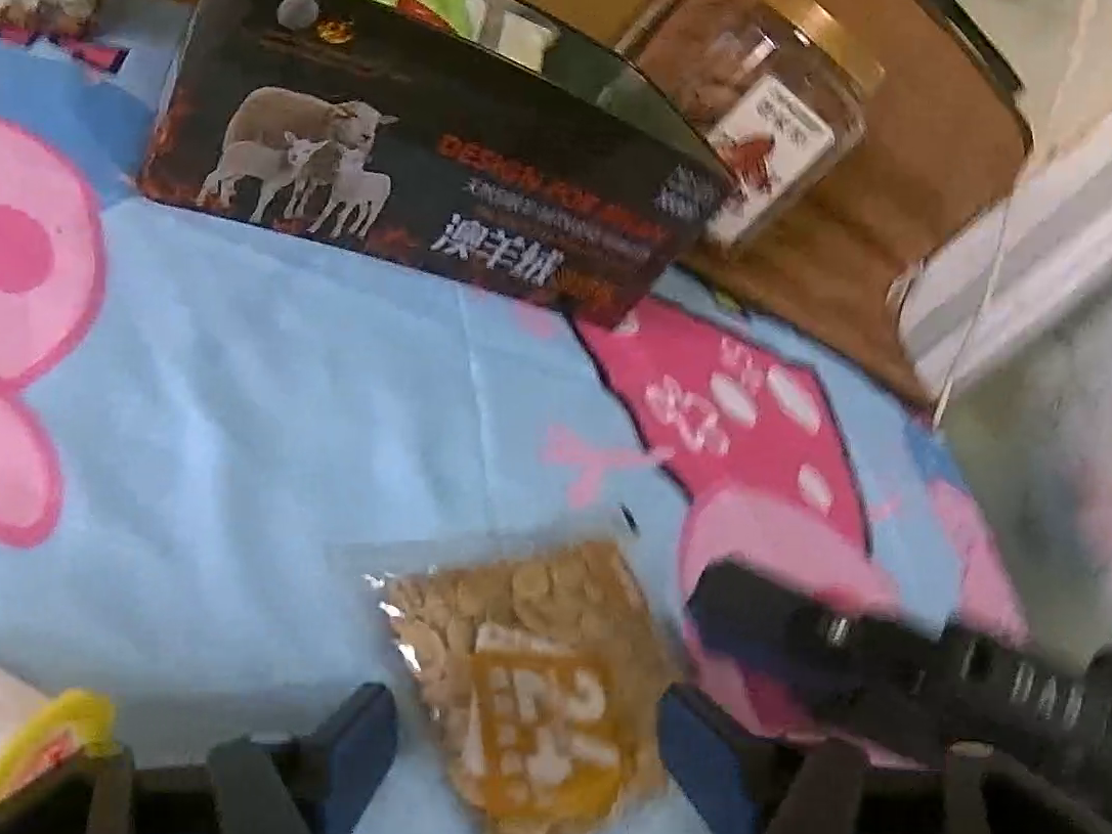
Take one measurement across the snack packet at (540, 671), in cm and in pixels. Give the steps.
Actual size ≈ 7.4 cm
Endpoints: (495, 555), (602, 827)
Size in the image = √((602 - 495)² + (827 - 555)²) = 292 px
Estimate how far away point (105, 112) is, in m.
0.205
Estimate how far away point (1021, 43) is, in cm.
42.1
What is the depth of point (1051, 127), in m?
0.496
